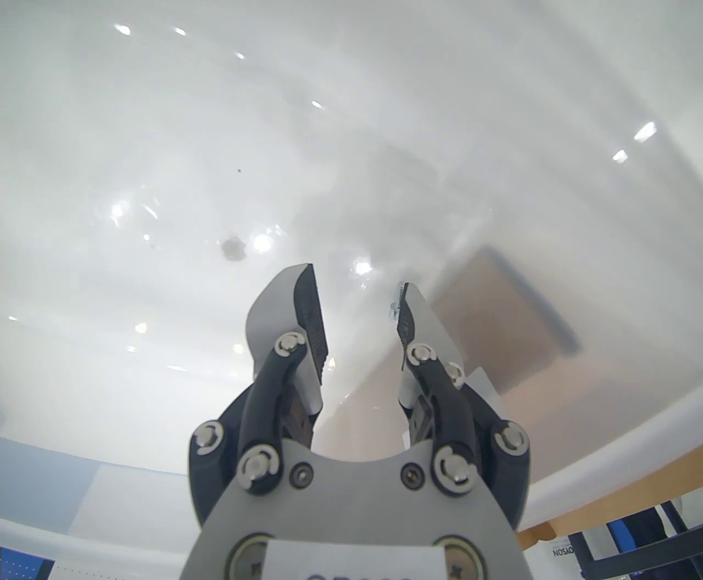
What's the 3D distance point column 282, row 145 to point column 72, row 254?
1. 1.4 centimeters
2. 2.9 centimeters
3. 11.7 centimeters
4. 5.8 centimeters
Answer: 3
the depth at point column 282, row 145?
1. 9.7 centimeters
2. 21.2 centimeters
Answer: 1
which one is more distant point column 345, row 34 or point column 126, row 179
1. point column 126, row 179
2. point column 345, row 34
Answer: 1
What's the camera's distance to point column 417, row 562?
1. 3.1 centimeters
2. 6.7 centimeters
3. 4.5 centimeters
Answer: 3
From where the camera is, is point column 336, row 267 the more distant one compared to point column 219, row 63?
1. Yes
2. No
Answer: 1
Find the distance between point column 72, row 254 and the camera.
1. 63.7 centimeters
2. 11.9 centimeters
3. 36.4 centimeters
4. 20.8 centimeters
Answer: 2
